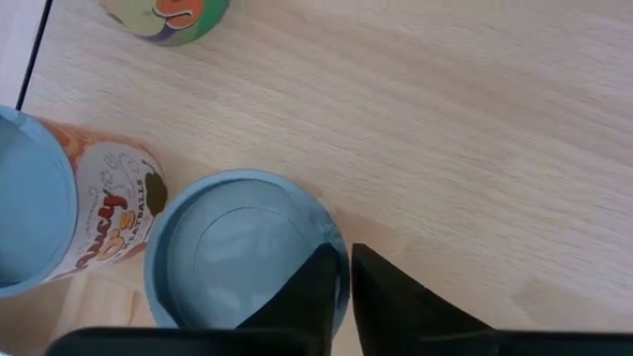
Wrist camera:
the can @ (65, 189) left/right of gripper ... Left
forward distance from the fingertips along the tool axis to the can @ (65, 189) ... 0.8 centimetres
